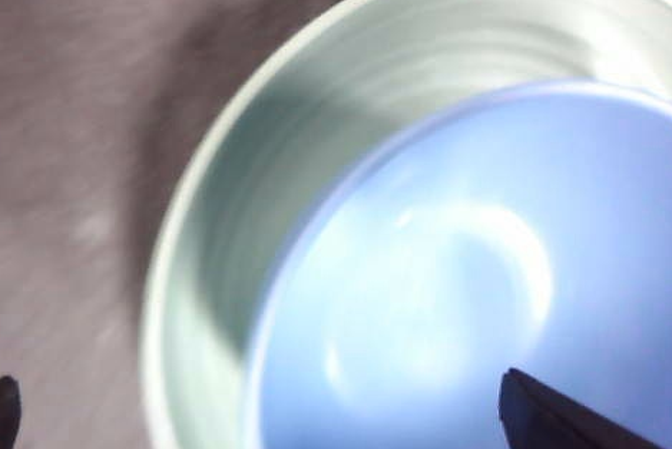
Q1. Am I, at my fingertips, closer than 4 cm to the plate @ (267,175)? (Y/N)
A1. N

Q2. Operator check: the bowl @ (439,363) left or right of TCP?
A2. right

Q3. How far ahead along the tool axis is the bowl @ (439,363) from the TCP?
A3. 6.7 cm

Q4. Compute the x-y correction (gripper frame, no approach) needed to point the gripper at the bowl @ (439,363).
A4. right: 5.3 cm, then down: 3.5 cm

